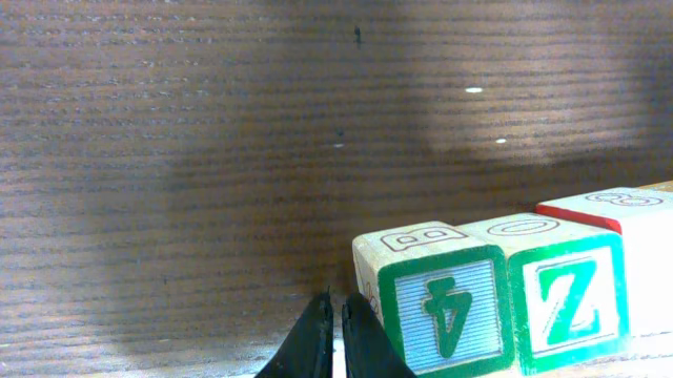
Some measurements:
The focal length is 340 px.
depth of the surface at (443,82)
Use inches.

4.0in

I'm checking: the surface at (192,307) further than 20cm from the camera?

no

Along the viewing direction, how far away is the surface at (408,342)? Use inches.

3.0in

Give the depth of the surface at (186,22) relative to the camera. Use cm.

9.0cm

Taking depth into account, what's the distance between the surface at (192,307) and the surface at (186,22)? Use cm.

7.8cm

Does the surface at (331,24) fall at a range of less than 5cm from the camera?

no

